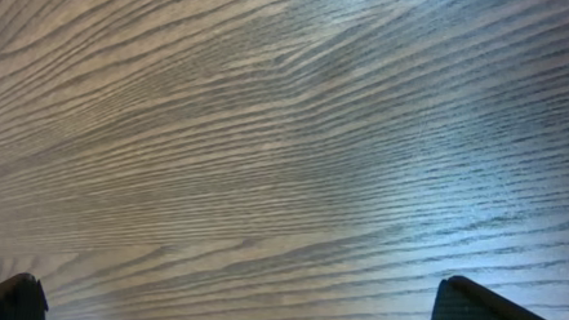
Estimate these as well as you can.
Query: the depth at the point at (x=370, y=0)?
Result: Roughly 159 millimeters from the viewpoint.
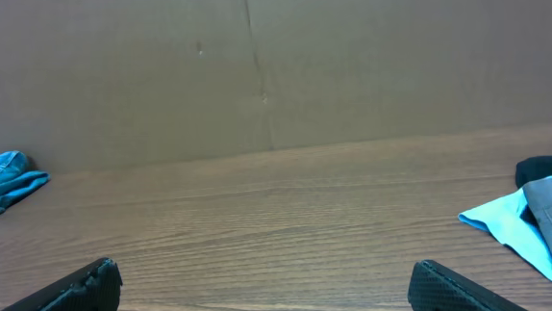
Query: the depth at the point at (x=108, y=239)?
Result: Roughly 449 millimeters from the viewpoint.
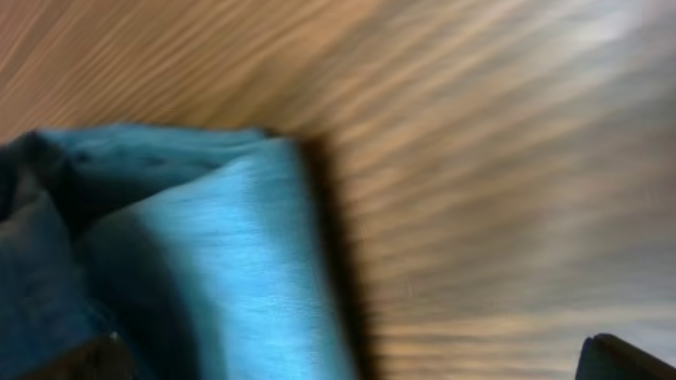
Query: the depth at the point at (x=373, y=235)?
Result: Roughly 184 millimeters from the viewpoint.
